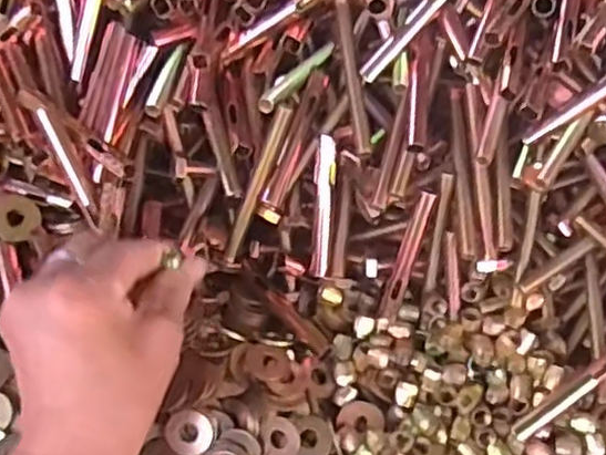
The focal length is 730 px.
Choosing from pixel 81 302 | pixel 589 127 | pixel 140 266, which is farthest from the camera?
pixel 589 127

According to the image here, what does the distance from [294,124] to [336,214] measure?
0.059 meters

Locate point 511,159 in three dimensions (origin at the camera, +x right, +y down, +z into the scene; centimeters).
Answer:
(12.0, -3.9, 41.0)

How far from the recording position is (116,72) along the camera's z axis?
42.5cm

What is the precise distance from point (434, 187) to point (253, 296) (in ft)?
0.433

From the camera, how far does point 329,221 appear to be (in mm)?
432

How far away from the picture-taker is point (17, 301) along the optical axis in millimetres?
331

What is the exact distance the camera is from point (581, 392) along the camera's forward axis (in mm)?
388

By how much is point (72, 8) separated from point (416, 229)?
0.773 feet

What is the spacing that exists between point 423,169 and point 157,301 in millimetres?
159

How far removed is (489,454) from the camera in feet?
1.300

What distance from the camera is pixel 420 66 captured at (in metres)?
0.410

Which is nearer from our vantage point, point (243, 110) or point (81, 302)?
point (81, 302)

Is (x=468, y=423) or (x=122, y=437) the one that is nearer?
(x=122, y=437)

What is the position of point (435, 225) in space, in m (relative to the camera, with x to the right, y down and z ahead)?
(0.076, -0.001, 0.413)

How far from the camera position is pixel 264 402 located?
0.401 metres

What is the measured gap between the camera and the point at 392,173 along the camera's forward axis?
0.403 m

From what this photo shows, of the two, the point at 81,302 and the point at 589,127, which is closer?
the point at 81,302

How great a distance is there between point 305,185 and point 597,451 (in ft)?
0.742

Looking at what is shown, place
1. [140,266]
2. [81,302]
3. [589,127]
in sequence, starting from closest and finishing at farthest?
[81,302]
[140,266]
[589,127]

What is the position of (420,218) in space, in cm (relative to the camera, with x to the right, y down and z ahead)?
(6.6, -0.5, 40.6)

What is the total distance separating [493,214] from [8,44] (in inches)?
11.65

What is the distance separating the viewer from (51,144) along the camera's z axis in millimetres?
409
